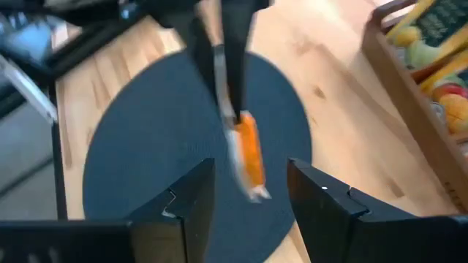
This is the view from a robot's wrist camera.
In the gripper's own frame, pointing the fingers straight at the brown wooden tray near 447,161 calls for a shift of 19.5 cm right and 5.2 cm down.
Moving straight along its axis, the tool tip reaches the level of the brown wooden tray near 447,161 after 10.4 cm.
